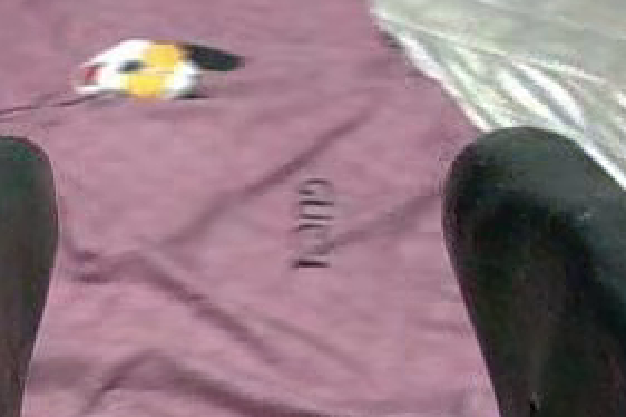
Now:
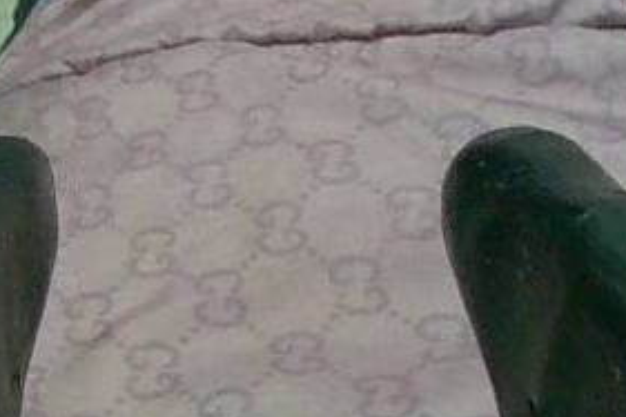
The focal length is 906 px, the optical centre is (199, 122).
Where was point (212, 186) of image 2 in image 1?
out of view
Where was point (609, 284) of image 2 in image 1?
on the gripper
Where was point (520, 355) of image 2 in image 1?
on the gripper
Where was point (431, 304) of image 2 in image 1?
out of view
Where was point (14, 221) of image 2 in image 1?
on the gripper
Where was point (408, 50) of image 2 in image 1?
out of view
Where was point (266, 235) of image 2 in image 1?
out of view
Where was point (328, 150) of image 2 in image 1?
out of view
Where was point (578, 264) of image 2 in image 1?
on the gripper
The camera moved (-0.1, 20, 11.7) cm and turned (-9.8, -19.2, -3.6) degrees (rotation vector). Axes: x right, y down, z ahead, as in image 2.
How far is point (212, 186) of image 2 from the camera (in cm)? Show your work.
Same point in image 1: out of view, so can't triangulate
Depth by eye ≈ 24.9 cm
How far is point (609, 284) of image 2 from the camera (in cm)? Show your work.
Same point in image 1: it moves with the camera, so can't triangulate
Depth by eye ≈ 6.7 cm
